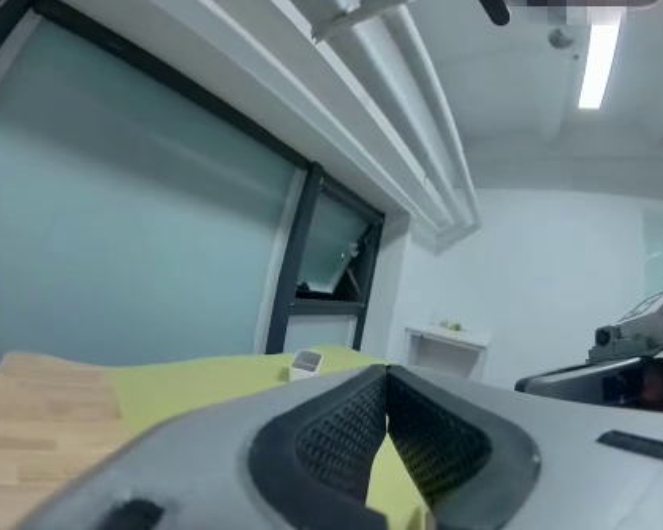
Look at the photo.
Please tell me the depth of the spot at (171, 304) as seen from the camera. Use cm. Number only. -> 102.0
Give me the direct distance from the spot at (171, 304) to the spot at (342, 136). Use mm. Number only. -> 1177
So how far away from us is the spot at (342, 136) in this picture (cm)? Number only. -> 120.5
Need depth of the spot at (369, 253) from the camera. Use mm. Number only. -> 2158
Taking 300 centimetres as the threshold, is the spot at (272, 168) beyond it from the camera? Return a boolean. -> False
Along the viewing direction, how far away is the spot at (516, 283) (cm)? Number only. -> 207.1
